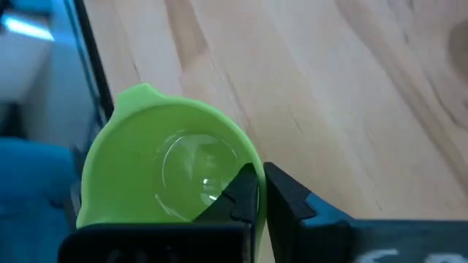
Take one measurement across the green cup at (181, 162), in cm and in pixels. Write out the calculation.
Real span ≈ 7.6 cm
Endpoints: (88, 152), (264, 172)
Span in pixels = √((264 - 88)² + (172 - 152)²) = 177 px
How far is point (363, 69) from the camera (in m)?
0.12
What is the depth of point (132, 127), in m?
0.11
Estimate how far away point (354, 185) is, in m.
0.13
